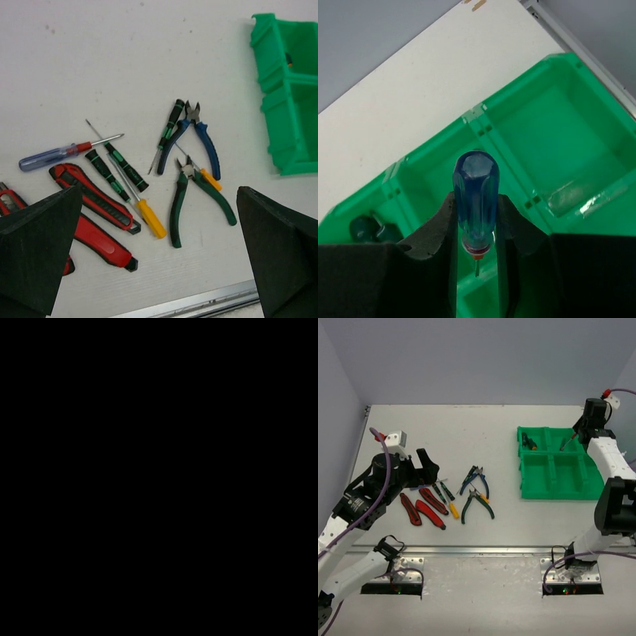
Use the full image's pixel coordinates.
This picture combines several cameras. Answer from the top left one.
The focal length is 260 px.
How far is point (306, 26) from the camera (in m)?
0.55
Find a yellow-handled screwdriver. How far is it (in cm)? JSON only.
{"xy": [150, 218], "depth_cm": 40.0}
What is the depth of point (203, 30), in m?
0.53
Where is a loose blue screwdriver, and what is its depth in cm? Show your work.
Position in the image: (47, 158)
Opposite edges: (19, 167), (123, 134)
Apparent size = √((123 − 19)² + (167 − 134)²) = 109 px
Real size ≈ 15.6 cm
Distance = focal length × real size / apparent size = 260 × 15.6 / 109 = 37.2 cm
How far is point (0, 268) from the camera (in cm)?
7.9
